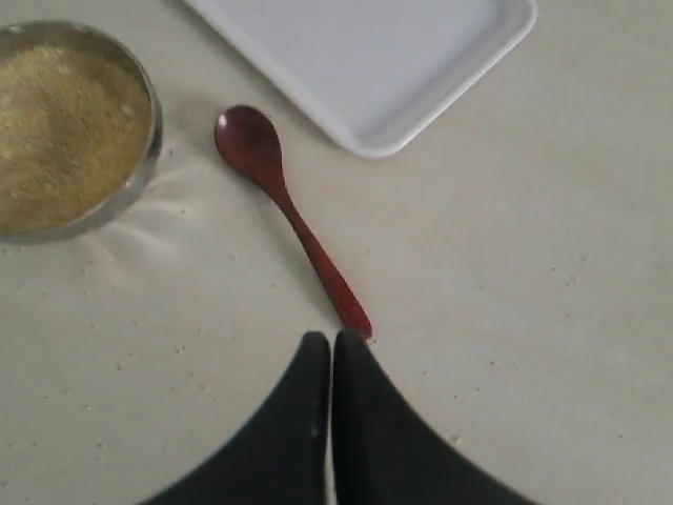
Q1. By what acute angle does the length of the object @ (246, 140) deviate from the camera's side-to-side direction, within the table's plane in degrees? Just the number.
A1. 63

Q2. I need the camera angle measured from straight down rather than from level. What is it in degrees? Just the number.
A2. 14

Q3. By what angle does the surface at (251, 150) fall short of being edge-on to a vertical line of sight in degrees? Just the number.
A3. 79

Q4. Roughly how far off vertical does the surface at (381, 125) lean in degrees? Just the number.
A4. 86

